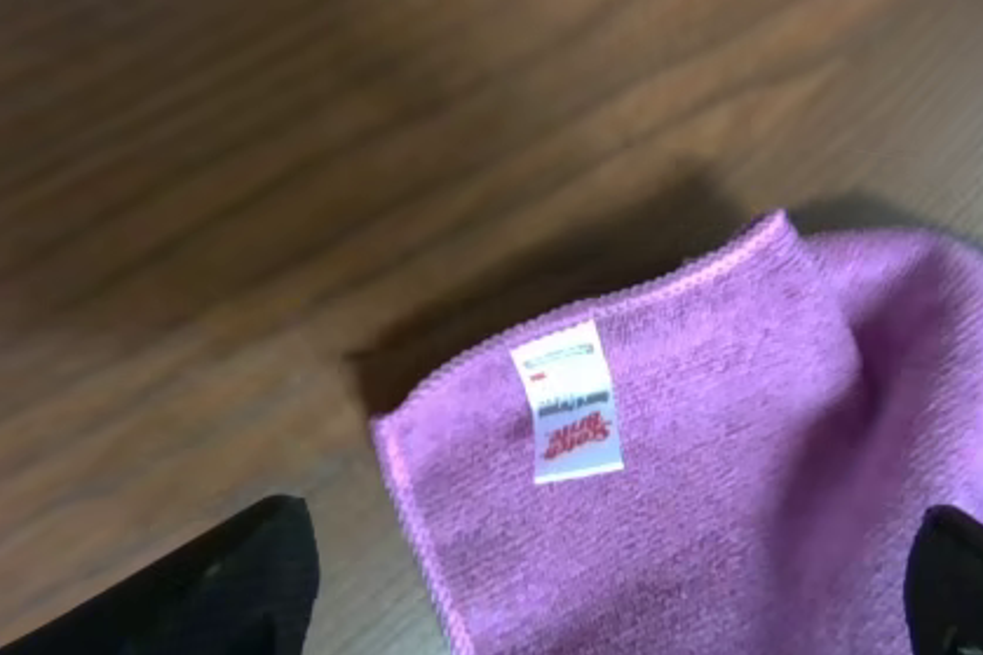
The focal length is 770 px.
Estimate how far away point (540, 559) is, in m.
0.178
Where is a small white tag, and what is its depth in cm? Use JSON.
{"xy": [561, 362], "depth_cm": 17.3}
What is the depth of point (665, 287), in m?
0.175
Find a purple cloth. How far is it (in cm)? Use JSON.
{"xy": [869, 376], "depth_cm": 20.3}
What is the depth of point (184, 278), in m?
0.166
